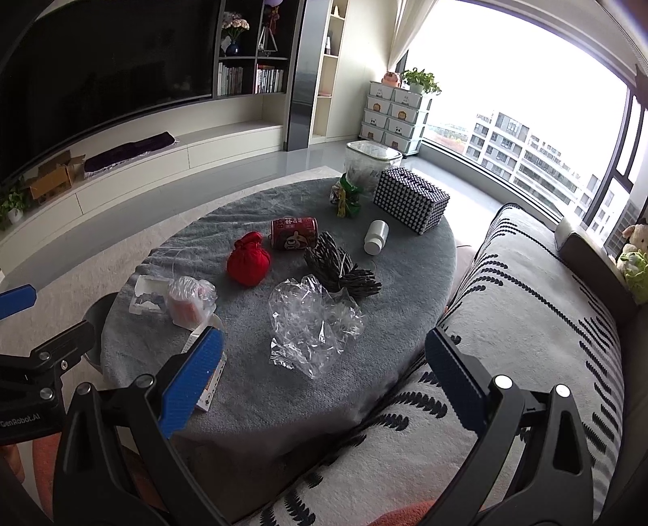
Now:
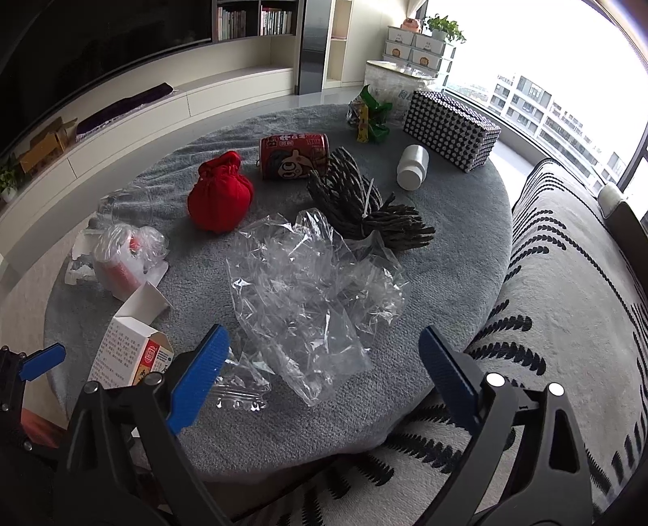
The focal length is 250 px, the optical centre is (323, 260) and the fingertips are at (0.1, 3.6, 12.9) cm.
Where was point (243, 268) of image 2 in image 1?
[274, 307]
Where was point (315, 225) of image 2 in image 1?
[312, 284]
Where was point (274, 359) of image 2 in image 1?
[292, 355]
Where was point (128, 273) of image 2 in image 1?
[196, 309]
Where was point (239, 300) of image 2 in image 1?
[275, 323]
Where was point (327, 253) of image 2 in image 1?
[319, 300]
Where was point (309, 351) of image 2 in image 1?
[310, 351]
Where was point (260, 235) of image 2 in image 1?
[283, 290]
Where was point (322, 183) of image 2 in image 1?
[313, 254]
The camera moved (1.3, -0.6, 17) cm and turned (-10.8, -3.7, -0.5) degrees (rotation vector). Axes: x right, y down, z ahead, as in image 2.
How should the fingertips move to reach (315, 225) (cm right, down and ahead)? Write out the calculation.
In image 1: (312, 284)
Lens distortion: small
With the camera's turn undone = (312, 284) rotated by (10.8, 3.7, 0.5) degrees = (328, 237)
Shift in x = 328 - 315 = 13 px
Pixels from centre = 328 - 323 = 5 px
Depth = (focal length * move right - pixels from centre * move ahead) / shift = (250 * 1.3 - 5 * 17) / 13 = (325 - 85) / 13 = 240 / 13 = 18.5 cm
Right of the camera = (x - centre x) * depth / focal length = (315 - 323) * 18.5 / 250 = -0.6 cm
Down from the camera = (y - centre y) * depth / focal length = (225 - 260) * 18.5 / 250 = -2.6 cm
From the fingertips = (right, down, depth) - fingertips = (-0.6, -2.6, 18.5) - (0.1, 3.6, 12.9) = (-0.7, -6.2, 5.6) cm
If I closed now, would that point be between the fingertips? no
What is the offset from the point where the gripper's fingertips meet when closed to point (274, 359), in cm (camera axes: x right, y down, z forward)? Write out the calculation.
In image 1: (292, 355)
Lens distortion: small
With the camera's turn undone = (292, 355) rotated by (10.8, 3.7, 0.5) degrees = (309, 304)
Shift in y = 304 - 359 = -55 px
Pixels from centre = 304 - 260 = 44 px
Depth = (focal length * move down - pixels from centre * move ahead) / shift = (250 * (-0.6) - 44 * 17) / (-55) = (-150 - 748) / (-55) = -898 / (-55) = 16.3 cm
Right of the camera: about -3.4 cm
Down from the camera: about 7.0 cm
From the fingertips = (right, down, depth) - fingertips = (-3.4, 7.0, 16.3) - (0.1, 3.6, 12.9) = (-3.5, 3.4, 3.4) cm
If I closed now, would that point be between the fingertips? no
